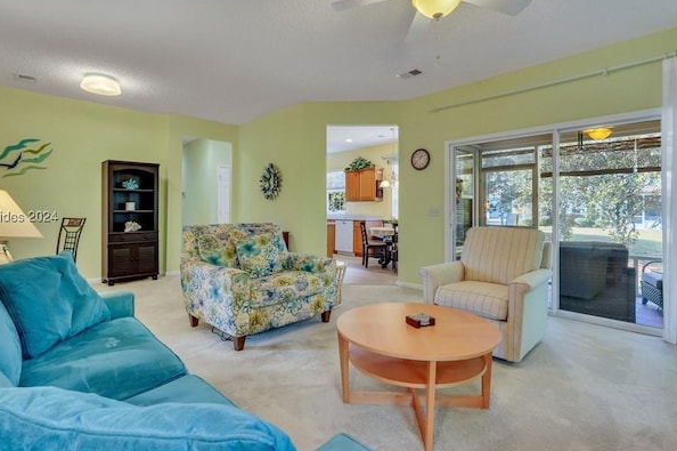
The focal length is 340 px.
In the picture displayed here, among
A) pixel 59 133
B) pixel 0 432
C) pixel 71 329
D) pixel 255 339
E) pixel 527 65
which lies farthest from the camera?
pixel 59 133

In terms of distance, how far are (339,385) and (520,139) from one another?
3407mm

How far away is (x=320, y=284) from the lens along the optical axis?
3181 millimetres

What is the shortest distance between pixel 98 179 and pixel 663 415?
651 cm

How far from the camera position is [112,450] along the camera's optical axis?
48cm

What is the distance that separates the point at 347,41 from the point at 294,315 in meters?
2.56

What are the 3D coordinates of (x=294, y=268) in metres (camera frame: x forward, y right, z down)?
(3.48, -0.45, 0.44)

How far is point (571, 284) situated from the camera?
3.60 metres

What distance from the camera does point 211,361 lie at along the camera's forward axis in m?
2.48

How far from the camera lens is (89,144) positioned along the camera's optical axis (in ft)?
16.5

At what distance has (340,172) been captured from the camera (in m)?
9.48

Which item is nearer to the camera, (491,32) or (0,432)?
(0,432)

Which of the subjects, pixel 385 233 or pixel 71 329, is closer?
pixel 71 329

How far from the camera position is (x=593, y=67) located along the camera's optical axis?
3.37 meters

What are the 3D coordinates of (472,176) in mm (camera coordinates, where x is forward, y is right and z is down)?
(4509, 1763, -648)

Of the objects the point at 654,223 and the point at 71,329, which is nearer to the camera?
the point at 71,329

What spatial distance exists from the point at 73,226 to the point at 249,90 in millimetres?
3032

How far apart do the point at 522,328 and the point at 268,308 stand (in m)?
1.89

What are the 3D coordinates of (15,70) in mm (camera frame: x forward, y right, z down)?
(3795, -3670, -1762)

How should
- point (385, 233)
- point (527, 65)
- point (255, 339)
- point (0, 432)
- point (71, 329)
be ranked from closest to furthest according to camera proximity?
point (0, 432)
point (71, 329)
point (255, 339)
point (527, 65)
point (385, 233)

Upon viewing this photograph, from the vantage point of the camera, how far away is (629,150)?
3.28m

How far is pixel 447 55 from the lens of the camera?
3.48m

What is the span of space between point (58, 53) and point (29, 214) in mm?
2362
